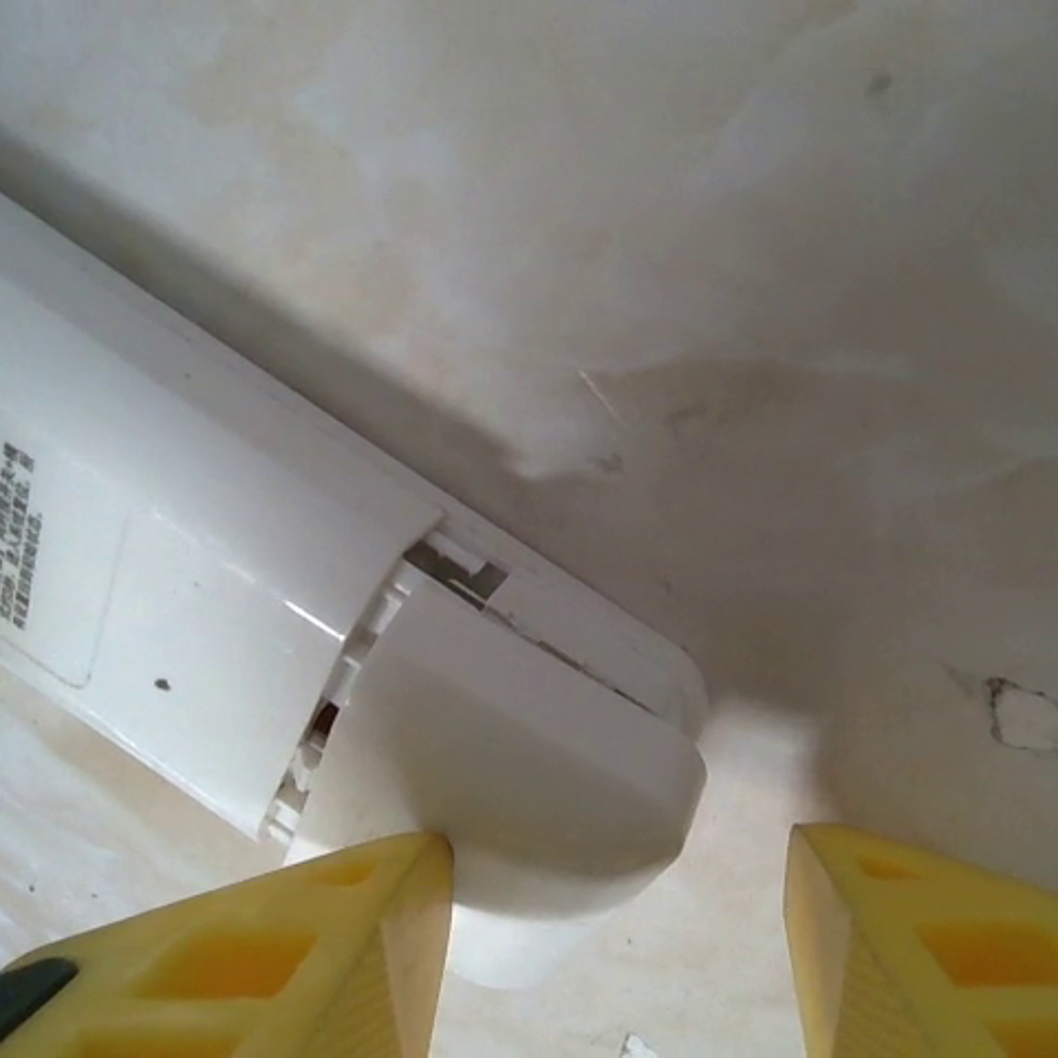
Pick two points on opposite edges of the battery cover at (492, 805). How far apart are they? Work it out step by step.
True span ≈ 3.6 cm
Endpoints: (339, 714), (637, 892)
Span in the image = √((637 - 339)² + (892 - 714)²) = 347 px
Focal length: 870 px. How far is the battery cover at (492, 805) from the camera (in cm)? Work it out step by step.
Depth = focal length × true span / span in the image = 870 × 3.6 / 347 = 9.0 cm
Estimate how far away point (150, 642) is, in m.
0.10
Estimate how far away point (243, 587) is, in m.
0.09
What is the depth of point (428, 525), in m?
0.09
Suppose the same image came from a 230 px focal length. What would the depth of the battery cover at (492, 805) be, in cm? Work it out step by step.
Depth = focal length × true span / span in the image = 230 × 3.6 / 347 = 2.4 cm
